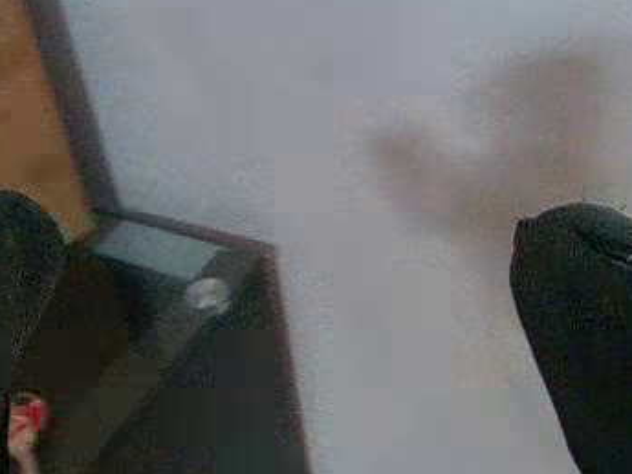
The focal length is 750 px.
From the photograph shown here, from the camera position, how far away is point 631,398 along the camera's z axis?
8.3cm

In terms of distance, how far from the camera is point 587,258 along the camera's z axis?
0.295 ft

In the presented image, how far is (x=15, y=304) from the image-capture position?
84 mm

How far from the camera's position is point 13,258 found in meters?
0.08

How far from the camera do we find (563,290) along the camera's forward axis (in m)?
0.09

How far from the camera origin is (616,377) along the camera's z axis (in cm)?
8.5

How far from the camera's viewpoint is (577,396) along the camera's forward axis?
9.2 centimetres
